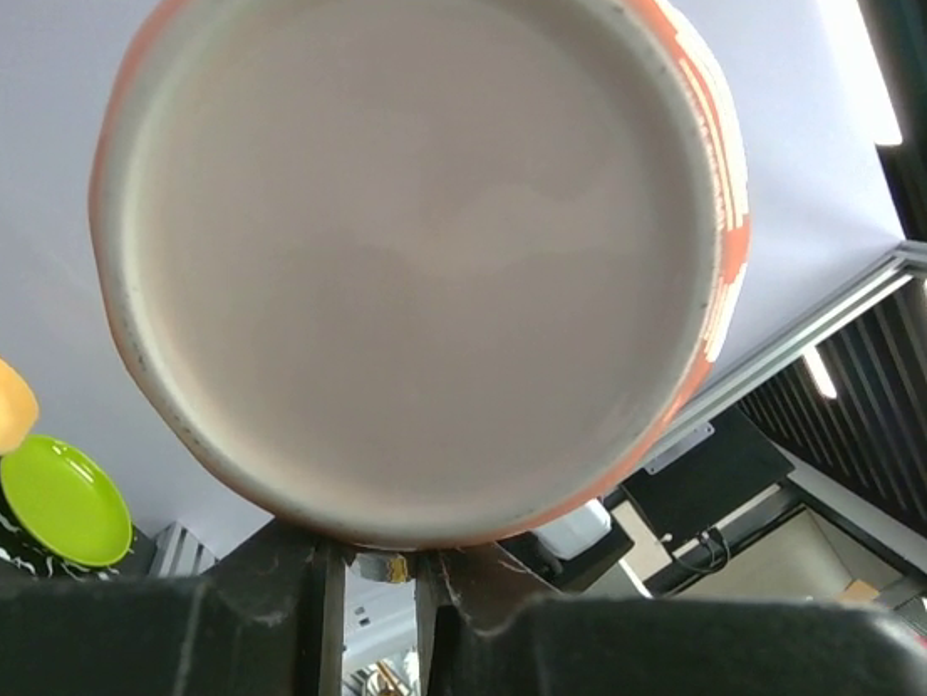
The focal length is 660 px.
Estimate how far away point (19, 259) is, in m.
0.67
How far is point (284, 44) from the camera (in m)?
0.08
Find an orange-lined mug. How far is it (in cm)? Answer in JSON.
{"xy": [421, 235], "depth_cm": 8.6}
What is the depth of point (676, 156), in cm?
7.9
